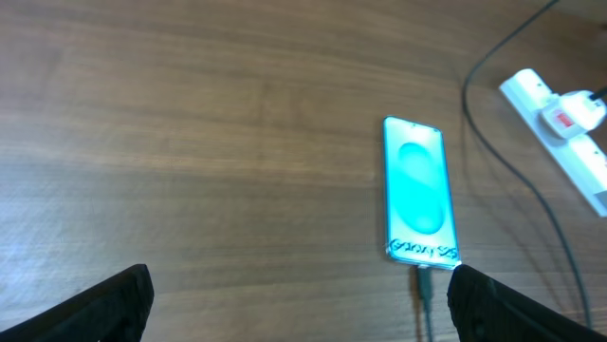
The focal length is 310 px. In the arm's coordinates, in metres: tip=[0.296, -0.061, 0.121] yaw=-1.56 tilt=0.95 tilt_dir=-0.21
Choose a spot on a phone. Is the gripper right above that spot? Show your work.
Phone: pixel (422, 237)
Spot straight below the gripper: (244, 304)
Gap right in the picture ≈ 0.150 m
Gap up in the picture ≈ 0.057 m
Picture right, in the arm's axes = (cos(yaw), sin(yaw)) = (cos(-1.56), sin(-1.56)) = (0.011, -1.000)
Picture up, in the arm's axes = (-sin(yaw), cos(yaw)) = (1.000, 0.011)
Move = gap right × picture right + gap up × picture up = 0.150 × (0.011, -1.000) + 0.057 × (1.000, 0.011) = (0.059, -0.149) m
Target = tip + move = (0.296, -0.061) + (0.059, -0.149) = (0.355, -0.210) m
Distance to move = √(0.059² + (-0.149)²) = 0.160 m
Lined up (within 0.02 m)? 0.160 ≥ 0.02, so no
